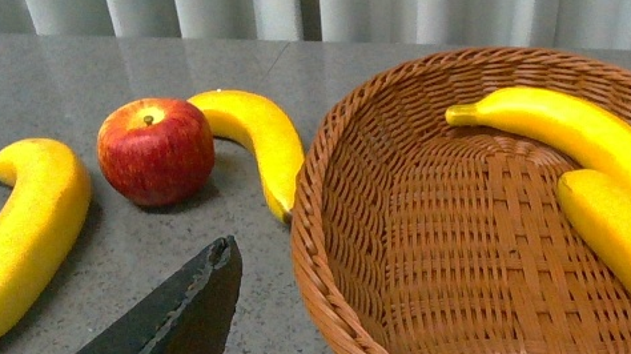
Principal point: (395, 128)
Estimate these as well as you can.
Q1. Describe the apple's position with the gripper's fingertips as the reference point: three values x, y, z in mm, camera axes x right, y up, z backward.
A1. [-158, 15, -226]

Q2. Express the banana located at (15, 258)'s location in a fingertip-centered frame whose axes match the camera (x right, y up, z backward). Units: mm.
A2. [-205, -45, -171]

